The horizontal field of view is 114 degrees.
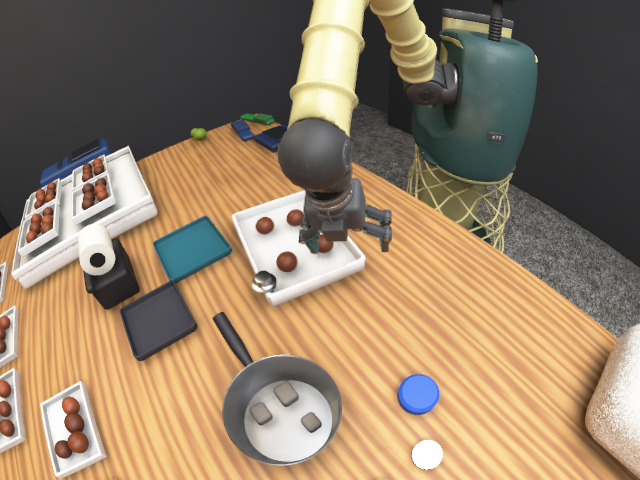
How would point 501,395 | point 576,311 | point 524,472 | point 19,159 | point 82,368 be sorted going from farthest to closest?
point 19,159 > point 576,311 > point 82,368 > point 501,395 > point 524,472

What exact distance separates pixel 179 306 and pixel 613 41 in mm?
2362

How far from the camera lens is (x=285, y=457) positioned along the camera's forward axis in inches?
15.38

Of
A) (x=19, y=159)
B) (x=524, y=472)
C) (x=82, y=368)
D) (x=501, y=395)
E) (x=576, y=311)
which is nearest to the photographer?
(x=524, y=472)

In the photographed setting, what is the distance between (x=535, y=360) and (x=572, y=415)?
13.1 cm

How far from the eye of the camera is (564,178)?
1747mm

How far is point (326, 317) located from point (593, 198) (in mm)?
2141

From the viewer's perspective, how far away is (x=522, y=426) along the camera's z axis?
15.16 inches

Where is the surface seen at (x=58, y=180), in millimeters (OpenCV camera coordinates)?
(-945, -215, 882)

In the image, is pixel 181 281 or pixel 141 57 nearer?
pixel 181 281

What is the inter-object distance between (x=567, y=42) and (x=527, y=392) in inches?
80.12

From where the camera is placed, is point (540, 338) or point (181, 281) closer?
point (540, 338)

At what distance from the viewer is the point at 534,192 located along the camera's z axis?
78.93 inches

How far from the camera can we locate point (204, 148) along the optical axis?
1129 mm

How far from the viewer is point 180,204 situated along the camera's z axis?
2.850 feet

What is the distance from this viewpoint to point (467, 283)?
611mm

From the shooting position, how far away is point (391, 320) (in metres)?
0.56

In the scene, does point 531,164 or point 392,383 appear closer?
point 392,383

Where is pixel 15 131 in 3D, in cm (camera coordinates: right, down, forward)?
(-156.6, -55.8, 105.9)

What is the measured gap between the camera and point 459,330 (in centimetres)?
53.4

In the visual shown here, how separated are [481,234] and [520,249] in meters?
0.45

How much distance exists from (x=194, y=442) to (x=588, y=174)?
2.41 m

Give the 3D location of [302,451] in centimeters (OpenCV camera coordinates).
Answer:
(-2.5, 30.6, 39.7)
